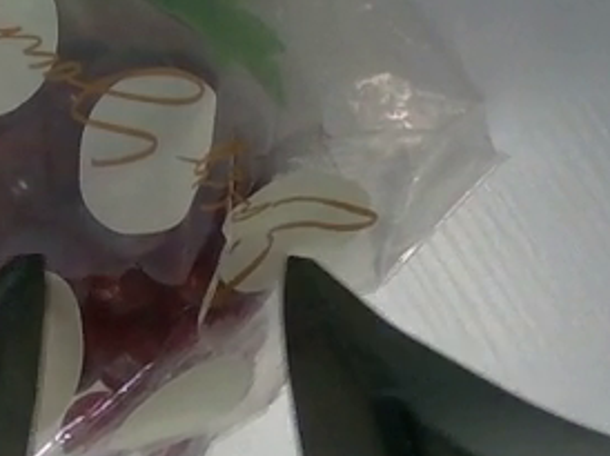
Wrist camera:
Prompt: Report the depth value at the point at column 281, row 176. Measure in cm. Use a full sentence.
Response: The distance from the camera to the point at column 281, row 176 is 14.9 cm.

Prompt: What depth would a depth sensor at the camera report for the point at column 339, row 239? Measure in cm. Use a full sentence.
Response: The distance from the camera to the point at column 339, row 239 is 15.3 cm.

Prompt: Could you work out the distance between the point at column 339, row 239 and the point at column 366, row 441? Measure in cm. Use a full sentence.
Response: The point at column 339, row 239 and the point at column 366, row 441 sit about 6.4 cm from each other.

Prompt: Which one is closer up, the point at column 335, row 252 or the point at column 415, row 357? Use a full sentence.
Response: Between the point at column 335, row 252 and the point at column 415, row 357, the one more in the foreground is the point at column 415, row 357.

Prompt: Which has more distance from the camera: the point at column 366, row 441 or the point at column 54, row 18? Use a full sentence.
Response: Of the point at column 54, row 18 and the point at column 366, row 441, the more remote from the camera is the point at column 54, row 18.

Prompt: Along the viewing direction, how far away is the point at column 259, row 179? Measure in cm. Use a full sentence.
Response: The point at column 259, row 179 appears at a camera distance of 15.4 cm.

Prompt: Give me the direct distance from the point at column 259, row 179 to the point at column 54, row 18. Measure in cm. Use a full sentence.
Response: From the point at column 259, row 179 to the point at column 54, row 18 it is 4.5 cm.

